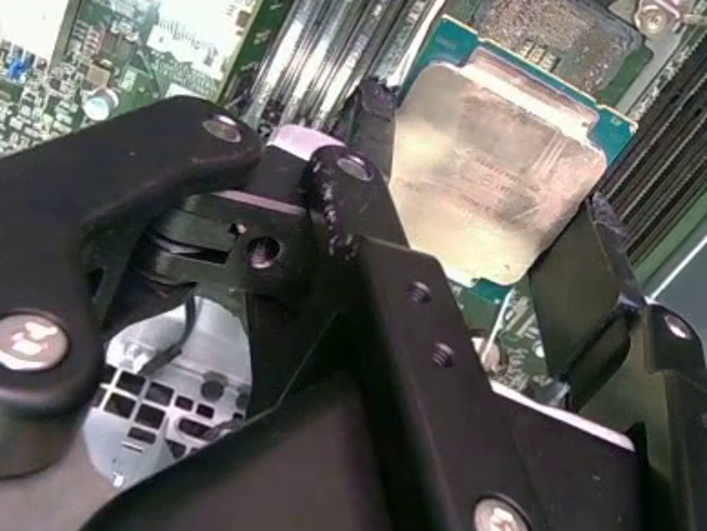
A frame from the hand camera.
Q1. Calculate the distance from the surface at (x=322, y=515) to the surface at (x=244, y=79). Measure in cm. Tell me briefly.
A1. Roughly 18.1 cm.

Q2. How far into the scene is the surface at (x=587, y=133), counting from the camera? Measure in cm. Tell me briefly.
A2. 13.6 cm, roughly.

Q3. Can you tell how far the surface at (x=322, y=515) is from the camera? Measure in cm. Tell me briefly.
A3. Its depth is about 6.5 cm.

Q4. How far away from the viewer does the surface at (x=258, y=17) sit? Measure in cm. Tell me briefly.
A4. 19.9 cm or so.

